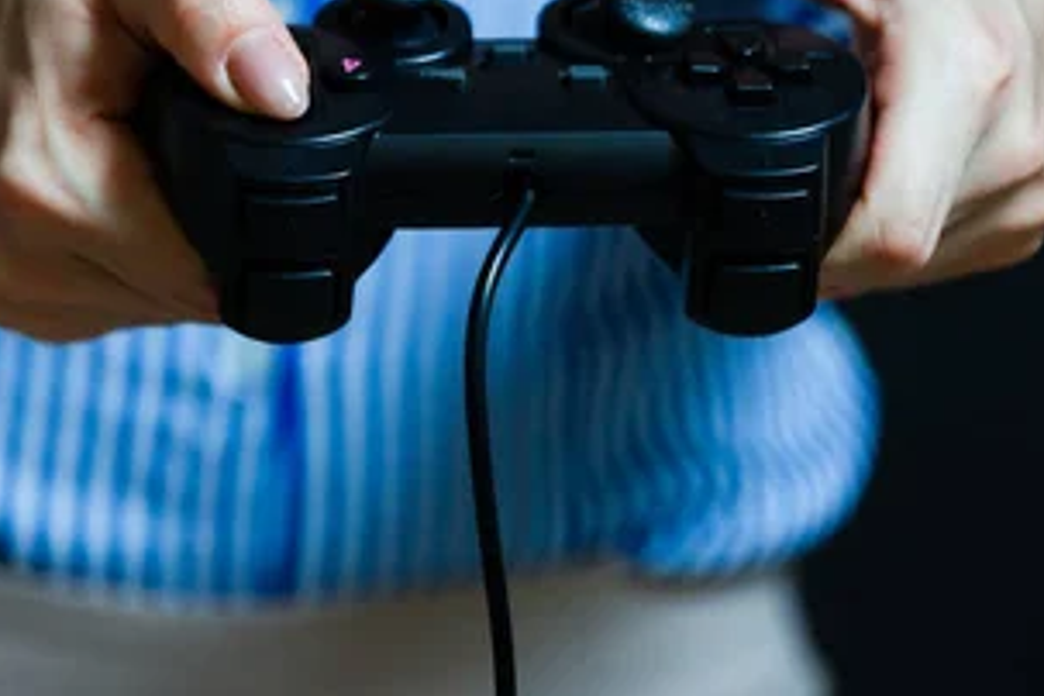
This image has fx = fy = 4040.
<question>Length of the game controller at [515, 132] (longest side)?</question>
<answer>0.152m.</answer>
